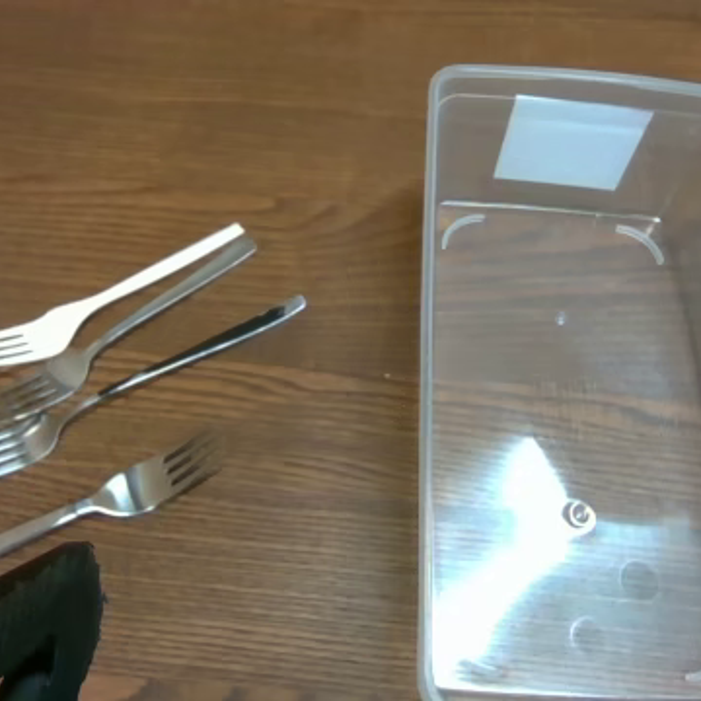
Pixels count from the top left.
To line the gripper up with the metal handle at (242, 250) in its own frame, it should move 104 millimeters to the left and 43 millimeters down.
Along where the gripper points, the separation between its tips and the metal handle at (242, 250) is 307 millimeters.
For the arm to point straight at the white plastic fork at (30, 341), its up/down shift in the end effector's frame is 75 millimeters down.
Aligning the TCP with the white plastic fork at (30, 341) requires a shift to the left.
